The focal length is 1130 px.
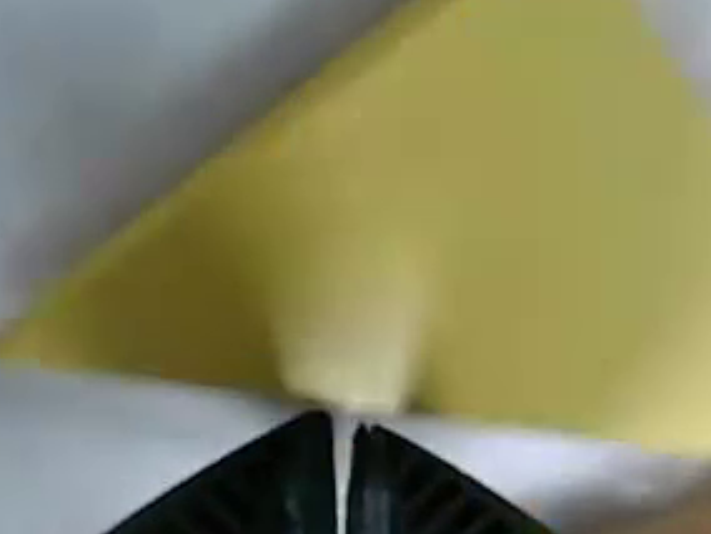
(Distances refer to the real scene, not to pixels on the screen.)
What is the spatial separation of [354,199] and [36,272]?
0.121 ft

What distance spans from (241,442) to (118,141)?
0.118 ft

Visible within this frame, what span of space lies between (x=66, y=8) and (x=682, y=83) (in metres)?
0.057

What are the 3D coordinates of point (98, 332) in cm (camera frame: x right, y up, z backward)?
(-2.5, -0.6, -11.0)

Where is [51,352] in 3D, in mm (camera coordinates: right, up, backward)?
(-30, -8, -112)

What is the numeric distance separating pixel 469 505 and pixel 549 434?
0.014 meters

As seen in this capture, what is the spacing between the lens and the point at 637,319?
106mm

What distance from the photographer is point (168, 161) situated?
112 mm

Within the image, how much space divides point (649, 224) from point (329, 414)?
0.042 metres

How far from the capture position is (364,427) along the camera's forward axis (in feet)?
0.393

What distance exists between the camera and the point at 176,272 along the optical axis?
10.7 cm

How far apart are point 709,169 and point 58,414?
73 millimetres

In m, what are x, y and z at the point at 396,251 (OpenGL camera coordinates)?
(0.004, 0.001, -0.105)

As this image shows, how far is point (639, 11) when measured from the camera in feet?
0.309

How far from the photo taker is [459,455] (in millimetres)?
124

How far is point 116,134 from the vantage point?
0.111 metres

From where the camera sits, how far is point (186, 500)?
10.8cm

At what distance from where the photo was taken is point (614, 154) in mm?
99
